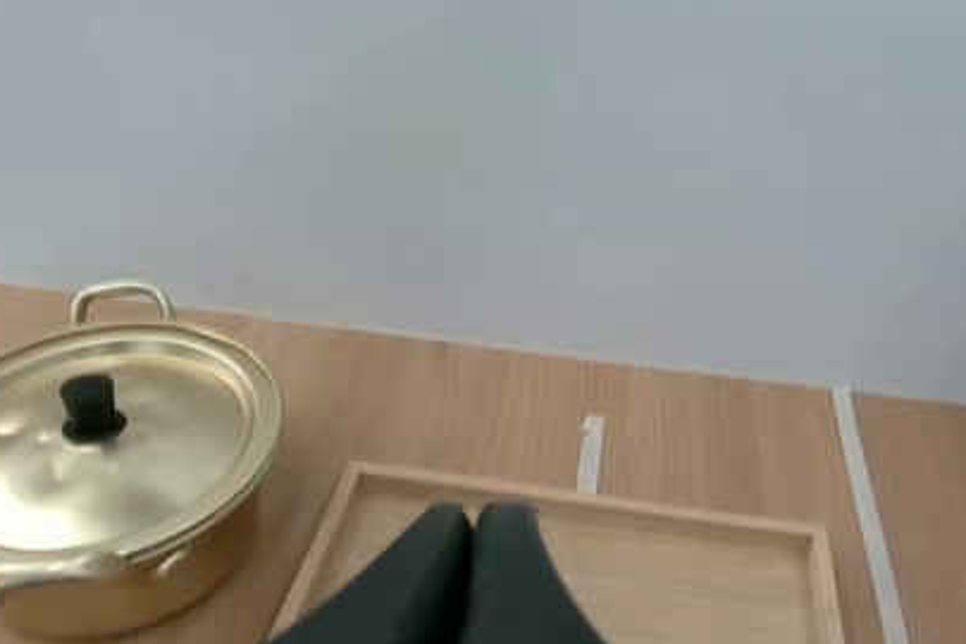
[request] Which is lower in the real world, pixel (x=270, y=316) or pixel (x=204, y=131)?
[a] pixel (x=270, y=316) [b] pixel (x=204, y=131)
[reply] [a]
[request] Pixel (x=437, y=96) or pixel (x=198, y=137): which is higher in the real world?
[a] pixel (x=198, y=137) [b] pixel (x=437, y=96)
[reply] [b]
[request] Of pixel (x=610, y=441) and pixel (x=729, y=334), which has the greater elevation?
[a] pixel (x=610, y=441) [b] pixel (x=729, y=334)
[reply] [b]
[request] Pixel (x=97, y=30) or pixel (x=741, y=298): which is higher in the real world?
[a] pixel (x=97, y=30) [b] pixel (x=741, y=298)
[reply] [a]
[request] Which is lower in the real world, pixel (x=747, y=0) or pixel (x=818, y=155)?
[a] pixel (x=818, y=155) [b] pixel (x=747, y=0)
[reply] [a]
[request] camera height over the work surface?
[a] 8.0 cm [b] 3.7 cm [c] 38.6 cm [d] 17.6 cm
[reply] [c]
